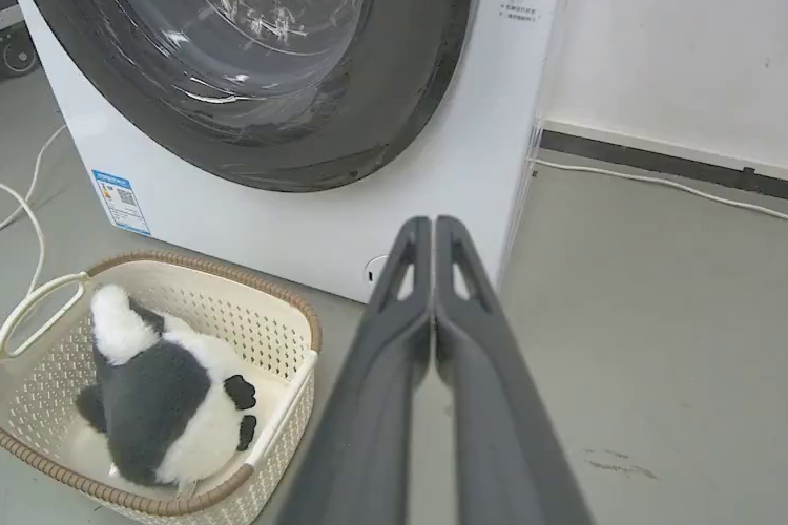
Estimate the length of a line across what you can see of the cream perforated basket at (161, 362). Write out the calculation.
Real size ~ 26.1 cm
Edge pixels: (93, 498), (212, 261)
Apparent size = sqrt((212 - 93)**2 + (498 - 261)**2) = 265 px
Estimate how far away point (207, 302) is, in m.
0.627
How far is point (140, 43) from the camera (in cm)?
55.9
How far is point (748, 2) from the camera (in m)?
0.809
